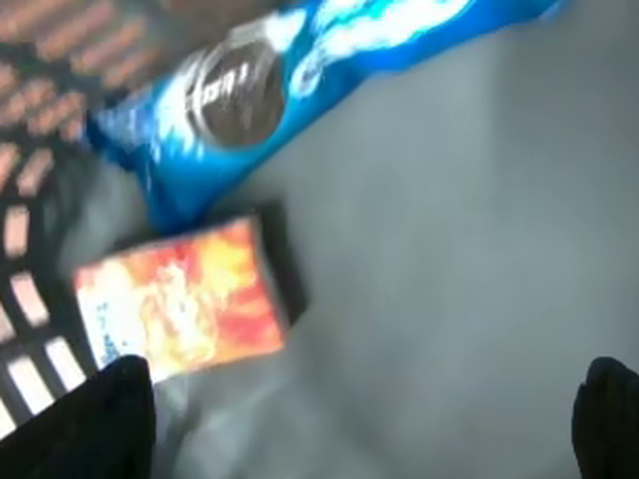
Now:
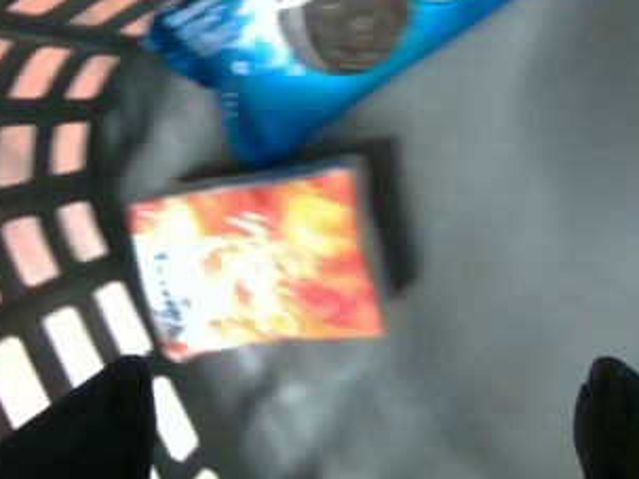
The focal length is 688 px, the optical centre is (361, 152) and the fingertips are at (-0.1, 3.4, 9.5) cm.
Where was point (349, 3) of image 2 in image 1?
[237, 98]
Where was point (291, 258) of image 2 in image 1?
[207, 294]
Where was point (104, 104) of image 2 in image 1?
[43, 196]
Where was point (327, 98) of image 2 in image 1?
[225, 172]
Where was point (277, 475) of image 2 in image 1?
out of view
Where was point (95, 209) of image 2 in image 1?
[36, 281]
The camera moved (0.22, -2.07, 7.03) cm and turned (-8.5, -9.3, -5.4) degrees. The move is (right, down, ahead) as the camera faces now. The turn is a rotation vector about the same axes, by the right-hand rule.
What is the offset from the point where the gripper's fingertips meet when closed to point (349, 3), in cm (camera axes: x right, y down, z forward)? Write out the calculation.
Same point in image 1: (237, 98)
Lens distortion: small
Without the rotation = (237, 98) rotated by (8.5, 9.3, 5.4) degrees = (359, -11)
Shift in y = -11 - 3 = -14 px
Pixels from centre = -11 - 152 = -163 px
Depth = (focal length * move down - pixels from centre * move ahead) / shift = (688 * (-2.07) - (-163) * 7.03) / (-14) = (-1424.16 - (-1145.89)) / (-14) = -278.27 / (-14) = 19.9 cm
Right of the camera = (x - centre x) * depth / focal length = (349 - 361) * 19.9 / 688 = -0.3 cm
Down from the camera = (y - centre y) * depth / focal length = (3 - 152) * 19.9 / 688 = -4.3 cm
From the fingertips = (right, down, depth) - fingertips = (-0.3, -4.3, 19.9) - (-0.1, 3.4, 9.5) = (-0.2, -7.7, 10.4) cm
Between the fingers? no
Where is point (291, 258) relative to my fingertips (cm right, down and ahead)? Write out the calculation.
Same point in image 1: (207, 294)
Lens distortion: small
Without the rotation = (207, 294) rotated by (8.5, 9.3, 5.4) degrees = (315, 179)
Shift in y = 179 - 258 = -79 px
Pixels from centre = 179 - 152 = 27 px
Depth = (focal length * move down - pixels from centre * move ahead) / shift = (688 * (-2.07) - 27 * 7.03) / (-79) = (-1424.16 - 189.81) / (-79) = -1613.97 / (-79) = 20.4 cm
Right of the camera = (x - centre x) * depth / focal length = (291 - 361) * 20.4 / 688 = -2.1 cm
Down from the camera = (y - centre y) * depth / focal length = (258 - 152) * 20.4 / 688 = 3.1 cm
From the fingertips = (right, down, depth) - fingertips = (-2.1, 3.1, 20.4) - (-0.1, 3.4, 9.5) = (-2.0, -0.3, 10.9) cm
Between the fingers? no
